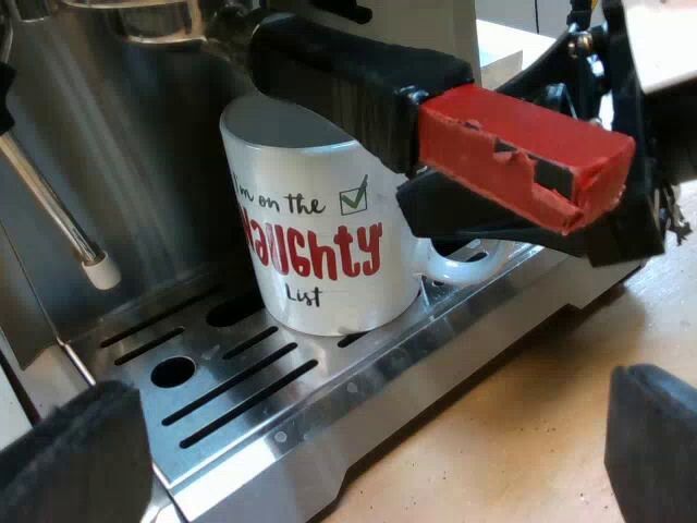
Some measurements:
Measured in 3D, the distance from the steam wand at (54, 207) to the machine at (153, 163) is 2 in.
The camera sees the point at (98, 190) at a depth of 12 in.
The direct distance between the point at (141, 278) and the mug at (316, 251) works out to 4 in.
In this image, the depth of the wooden table at (512, 436) is roughly 13 in.
From the viewpoint of this photo, the mug at (316, 251) is 11 in away.
In camera coordinates, the steam wand at (54, 207) has a depth of 11 in.
